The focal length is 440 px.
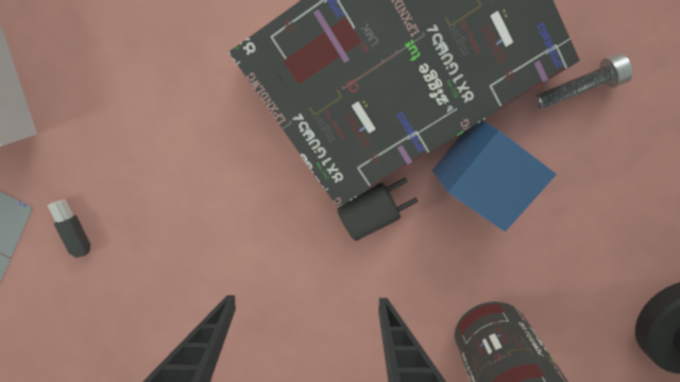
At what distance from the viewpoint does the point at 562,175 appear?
360 millimetres

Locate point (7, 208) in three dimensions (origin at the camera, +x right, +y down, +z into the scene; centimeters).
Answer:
(-27.0, 1.4, 36.2)

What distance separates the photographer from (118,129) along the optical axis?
34.3cm

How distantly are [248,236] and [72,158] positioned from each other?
14.9cm

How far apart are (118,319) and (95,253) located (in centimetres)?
6.8

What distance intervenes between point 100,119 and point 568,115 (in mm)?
360

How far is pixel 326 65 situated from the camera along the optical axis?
298mm

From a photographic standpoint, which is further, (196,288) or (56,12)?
(196,288)

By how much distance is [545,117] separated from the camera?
34.4 cm

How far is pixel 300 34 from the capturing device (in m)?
0.291

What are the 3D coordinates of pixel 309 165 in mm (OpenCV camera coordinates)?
(-22, -19, 321)

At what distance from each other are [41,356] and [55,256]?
0.357 feet

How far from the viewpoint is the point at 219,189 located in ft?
1.182

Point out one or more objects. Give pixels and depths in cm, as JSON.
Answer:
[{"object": "charger", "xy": [372, 210], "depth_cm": 34.1}, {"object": "can", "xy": [503, 346], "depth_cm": 34.0}, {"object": "book", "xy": [395, 76], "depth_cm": 30.1}, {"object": "block", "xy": [492, 174], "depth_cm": 30.3}, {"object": "bolt", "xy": [607, 72], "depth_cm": 31.8}, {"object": "plug", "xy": [69, 229], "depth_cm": 35.8}]

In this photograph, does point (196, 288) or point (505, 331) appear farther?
point (196, 288)

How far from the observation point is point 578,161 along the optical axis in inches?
14.04

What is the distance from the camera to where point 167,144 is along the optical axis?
0.348 metres
